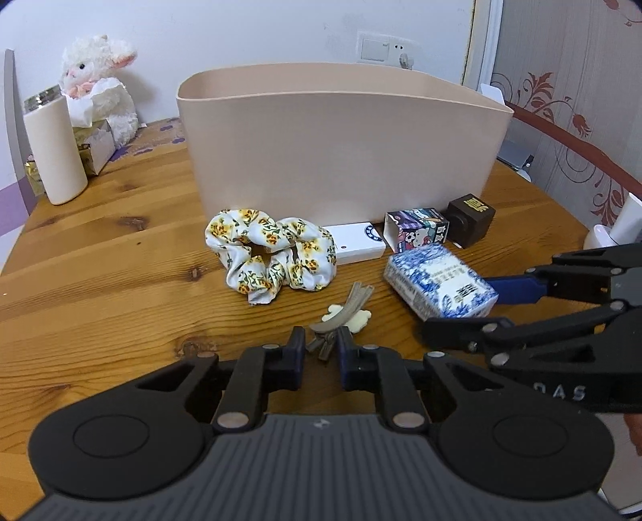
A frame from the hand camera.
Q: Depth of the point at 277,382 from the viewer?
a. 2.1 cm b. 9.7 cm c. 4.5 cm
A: b
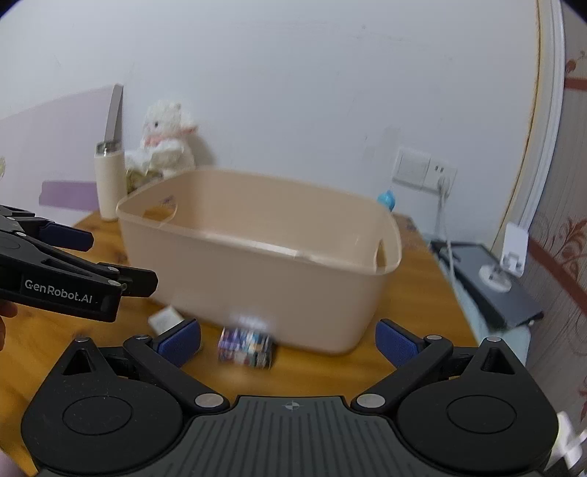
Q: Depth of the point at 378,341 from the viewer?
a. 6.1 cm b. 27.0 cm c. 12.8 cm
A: c
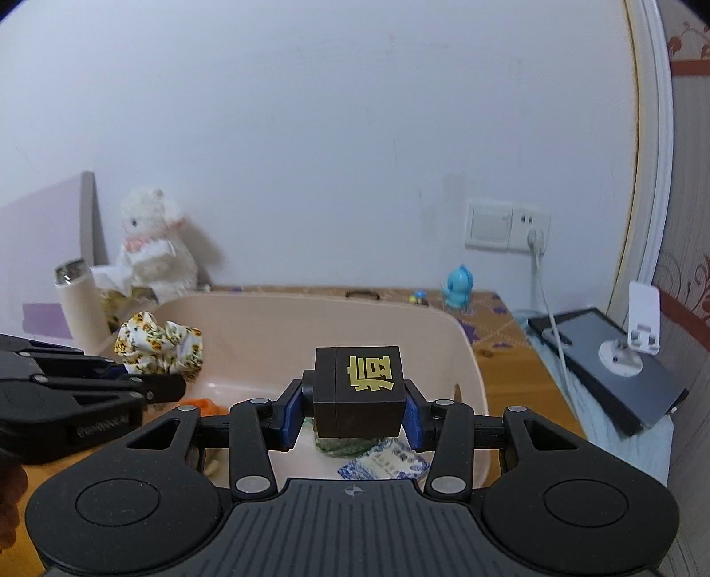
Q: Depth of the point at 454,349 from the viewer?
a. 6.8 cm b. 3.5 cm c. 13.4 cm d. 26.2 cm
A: d
